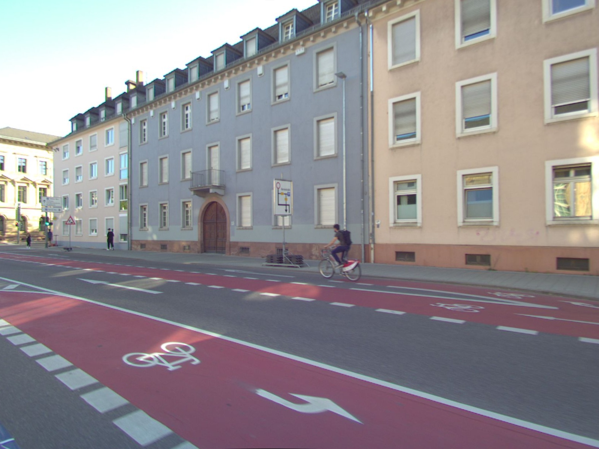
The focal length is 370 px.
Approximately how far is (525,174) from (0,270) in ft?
66.1

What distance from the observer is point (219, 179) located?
77.1ft

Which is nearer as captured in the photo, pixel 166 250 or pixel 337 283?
pixel 337 283

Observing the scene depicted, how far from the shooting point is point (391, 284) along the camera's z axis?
36.2 feet

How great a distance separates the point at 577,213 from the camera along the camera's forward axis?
13.0 m

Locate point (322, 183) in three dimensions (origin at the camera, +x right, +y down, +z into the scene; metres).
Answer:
(1.11, -1.97, 18.79)

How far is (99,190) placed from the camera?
33.7 m

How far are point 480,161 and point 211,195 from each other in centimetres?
1574

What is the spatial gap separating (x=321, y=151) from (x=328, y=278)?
8.41m

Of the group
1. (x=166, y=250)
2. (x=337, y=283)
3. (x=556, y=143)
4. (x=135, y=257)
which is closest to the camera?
(x=337, y=283)

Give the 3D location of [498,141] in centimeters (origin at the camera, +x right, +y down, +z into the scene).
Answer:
(724, -297, 1423)

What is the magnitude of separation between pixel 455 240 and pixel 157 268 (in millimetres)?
12330

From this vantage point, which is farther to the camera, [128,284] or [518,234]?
[518,234]

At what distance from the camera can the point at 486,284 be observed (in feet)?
36.0

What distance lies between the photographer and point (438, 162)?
15.5 m

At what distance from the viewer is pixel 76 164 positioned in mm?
36683

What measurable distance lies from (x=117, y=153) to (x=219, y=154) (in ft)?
45.5

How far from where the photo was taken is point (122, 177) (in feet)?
105

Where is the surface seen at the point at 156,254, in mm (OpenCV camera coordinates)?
(-10249, 2066, 26078)

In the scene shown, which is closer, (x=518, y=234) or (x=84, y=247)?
(x=518, y=234)

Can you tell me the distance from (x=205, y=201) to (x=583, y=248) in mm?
19470

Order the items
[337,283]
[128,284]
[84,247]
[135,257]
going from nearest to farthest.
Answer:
[128,284], [337,283], [135,257], [84,247]

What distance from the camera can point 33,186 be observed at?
60014mm
